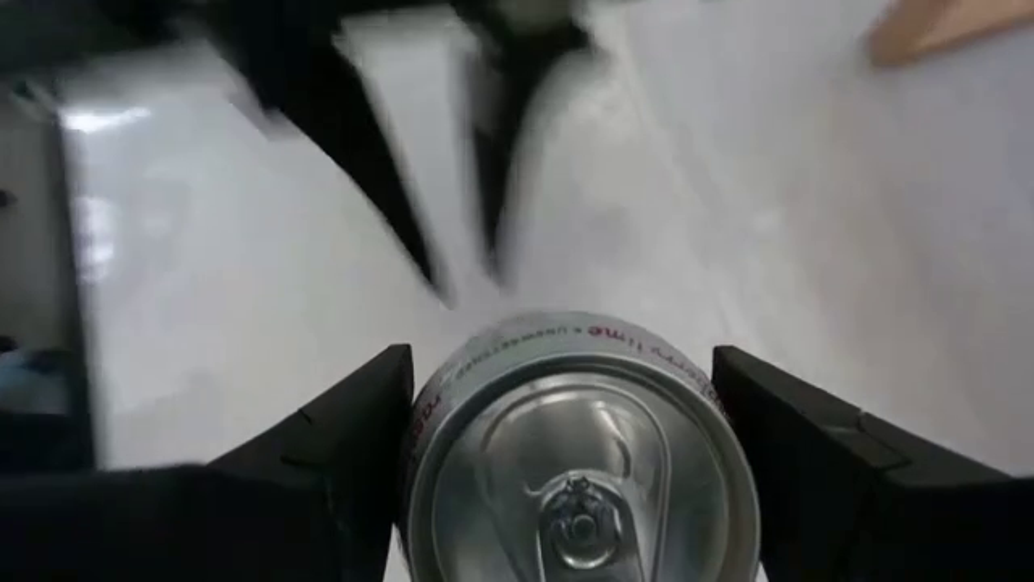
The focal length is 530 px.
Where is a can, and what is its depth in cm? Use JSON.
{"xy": [579, 482], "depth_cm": 7.6}
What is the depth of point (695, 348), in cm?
26.5
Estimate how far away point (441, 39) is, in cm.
32.4
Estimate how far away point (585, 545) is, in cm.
7.6
